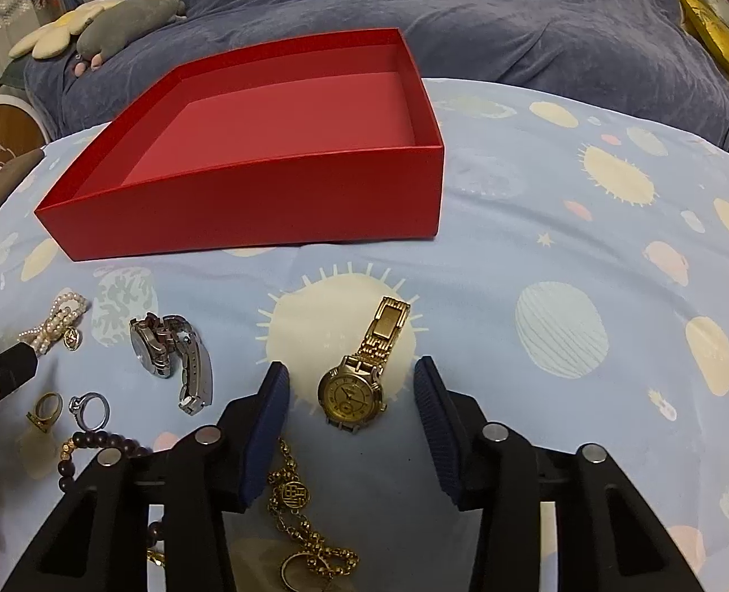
What's the z-distance of the point at <516, 77> from the camera in inches? Answer in a sentence.
=> The depth of the point at <516, 77> is 22.4 in.
Estimate the distance from the camera to the point at <198, 24>. I need it in inches. Answer in a sentence.
=> From where the picture was taken, the point at <198, 24> is about 26.2 in away.
How much is the distance from the point at <173, 102> to the point at <198, 24> in inches? Answer in a sentence.
=> A straight line from the point at <173, 102> to the point at <198, 24> would be 28.6 in long.
Depth reading at the point at <173, 102> in inches? Answer in a sentence.
=> Measured from the camera, the point at <173, 102> is 11.0 in away.
Measure how far the point at <117, 38> and the point at <516, 77> are from each other. I need it in inches. Answer in a sentence.
=> The 3D distance between the point at <117, 38> and the point at <516, 77> comes to 45.1 in.
distance camera the point at <393, 305>
I need it in inches. Answer in a sentence.
=> In this image, the depth of the point at <393, 305> is roughly 5.6 in.
Pick the nearer of the point at <359, 471> and the point at <117, 38>. Answer in a sentence.
=> Measured from the camera, the closer of the point at <359, 471> and the point at <117, 38> is the point at <359, 471>.
